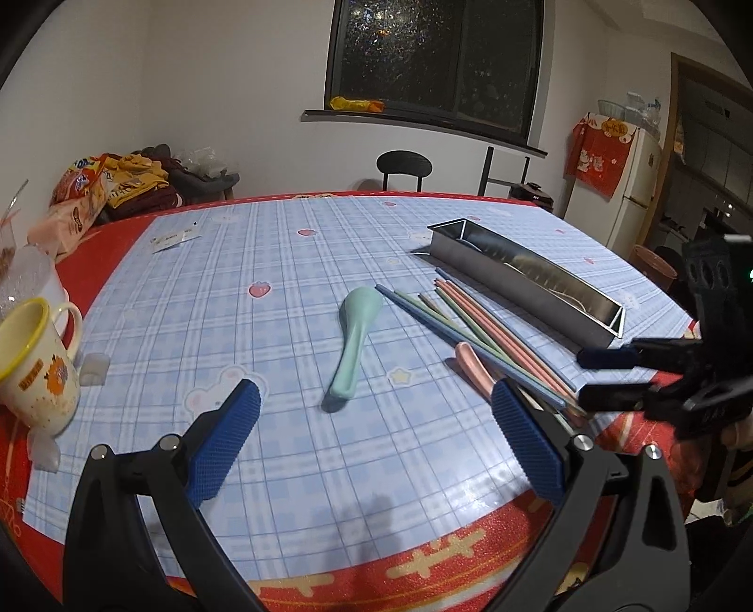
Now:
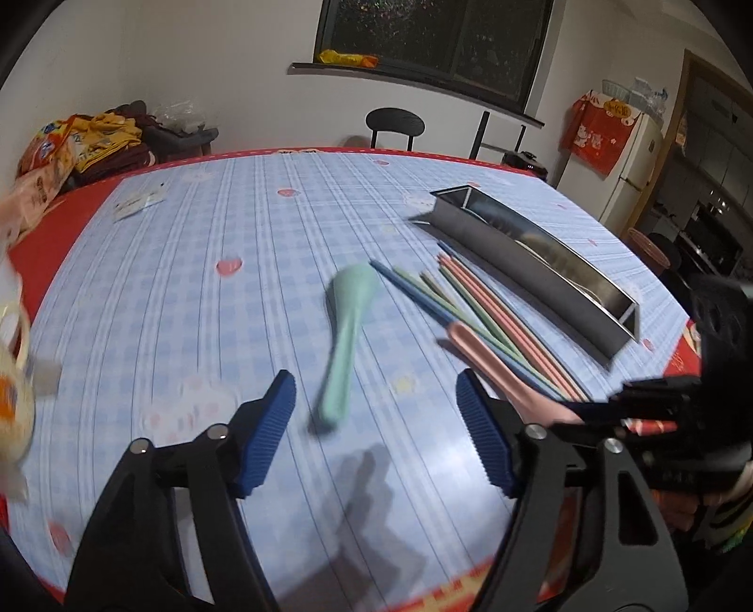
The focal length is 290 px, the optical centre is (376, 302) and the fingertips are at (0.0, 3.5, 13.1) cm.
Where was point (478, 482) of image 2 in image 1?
[463, 452]
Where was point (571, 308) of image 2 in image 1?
[558, 317]
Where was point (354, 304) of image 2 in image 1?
[361, 317]
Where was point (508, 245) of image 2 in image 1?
[499, 267]
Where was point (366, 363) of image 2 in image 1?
[371, 360]
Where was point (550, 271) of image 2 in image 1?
[537, 287]
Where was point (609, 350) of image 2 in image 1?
[594, 349]
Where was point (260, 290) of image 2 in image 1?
[286, 308]
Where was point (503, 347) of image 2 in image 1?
[490, 349]
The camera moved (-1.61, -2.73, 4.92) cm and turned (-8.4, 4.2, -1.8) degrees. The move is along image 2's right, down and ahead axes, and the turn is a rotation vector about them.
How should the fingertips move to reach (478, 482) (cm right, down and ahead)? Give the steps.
In image 1: (463, 452)
Lens distortion: too large to triangulate
Depth ≈ 13.8 cm
Right of the camera ≈ 6.0 cm
Down from the camera ≈ 10.5 cm
From the fingertips = (right, down, depth) − fingertips = (6.0, 10.5, 13.8) − (0.0, 3.5, 13.1) = (6.0, 7.0, 0.7) cm
Between the fingers? no
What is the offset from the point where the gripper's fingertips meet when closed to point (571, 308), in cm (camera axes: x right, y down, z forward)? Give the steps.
In image 1: (558, 317)
Lens distortion: too large to triangulate
Depth ≈ 24.7 cm
Right of the camera ≈ 19.9 cm
Down from the camera ≈ 0.7 cm
From the fingertips = (right, down, depth) − fingertips = (19.9, 0.7, 24.7) − (0.0, 3.5, 13.1) = (19.9, -2.8, 11.6) cm
Between the fingers? no
